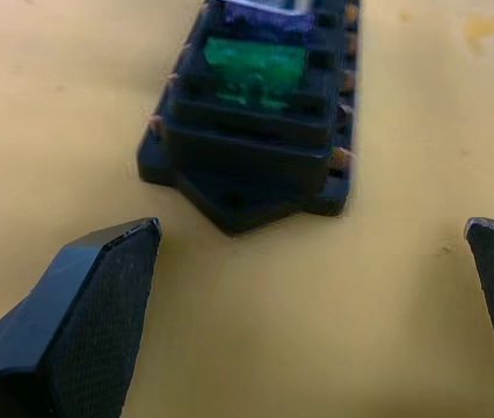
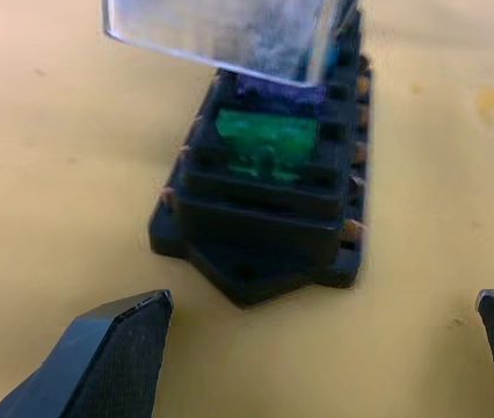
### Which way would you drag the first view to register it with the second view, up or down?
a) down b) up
a

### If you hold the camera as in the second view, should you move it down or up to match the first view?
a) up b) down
b

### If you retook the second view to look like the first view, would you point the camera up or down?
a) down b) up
a

